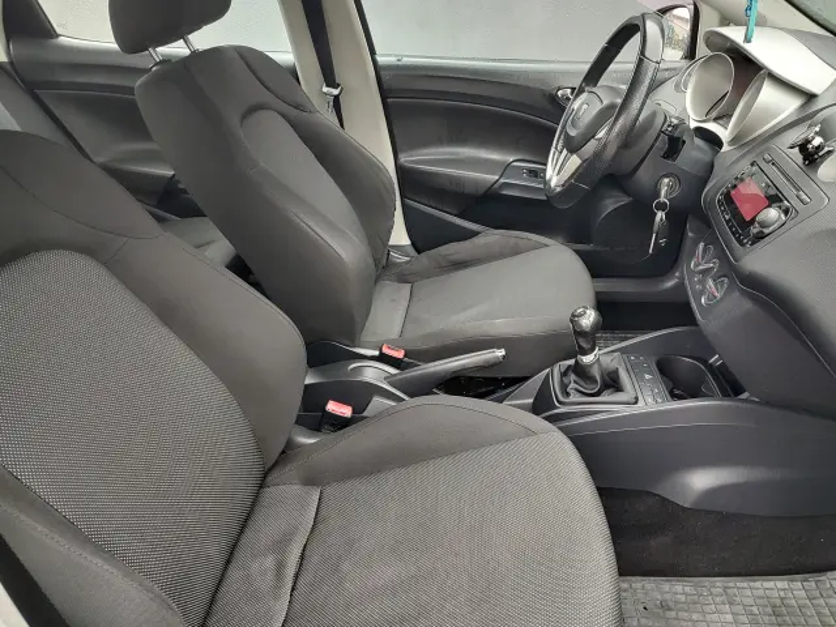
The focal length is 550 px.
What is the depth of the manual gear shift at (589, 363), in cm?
86.8
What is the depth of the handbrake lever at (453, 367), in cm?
88.4
